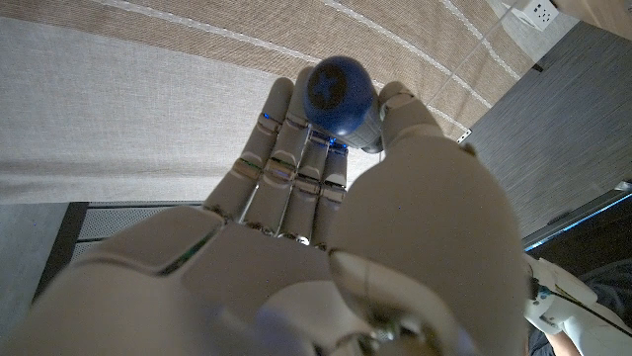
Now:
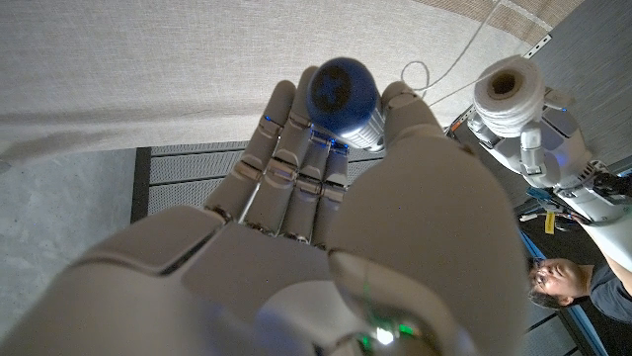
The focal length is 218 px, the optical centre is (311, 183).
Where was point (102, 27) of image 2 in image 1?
[62, 86]
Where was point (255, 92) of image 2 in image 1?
[218, 156]
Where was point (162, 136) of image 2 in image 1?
[106, 192]
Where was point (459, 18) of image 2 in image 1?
hidden
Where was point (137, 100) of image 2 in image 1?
[85, 155]
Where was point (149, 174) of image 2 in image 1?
[79, 228]
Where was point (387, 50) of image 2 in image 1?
hidden
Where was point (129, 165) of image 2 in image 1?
[56, 218]
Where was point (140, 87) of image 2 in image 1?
[92, 143]
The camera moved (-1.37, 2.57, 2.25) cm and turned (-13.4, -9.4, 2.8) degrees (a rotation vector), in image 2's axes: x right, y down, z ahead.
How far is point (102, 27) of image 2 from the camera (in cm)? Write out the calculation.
Same point in image 1: (62, 86)
Lens distortion: small, but non-square pixels can throw off triangulation
Depth by eye ≈ 40.1 cm
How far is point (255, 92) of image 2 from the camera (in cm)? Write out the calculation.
Same point in image 1: (218, 156)
Lens distortion: small, but non-square pixels can throw off triangulation
Depth by eye ≈ 59.7 cm
